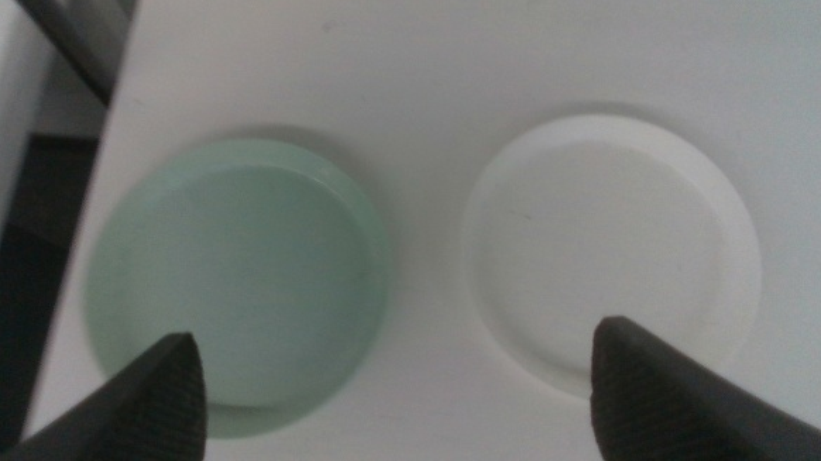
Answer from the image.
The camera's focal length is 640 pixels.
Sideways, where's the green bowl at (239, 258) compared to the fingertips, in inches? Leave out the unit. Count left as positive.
3.8
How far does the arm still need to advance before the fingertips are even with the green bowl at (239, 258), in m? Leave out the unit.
0.269
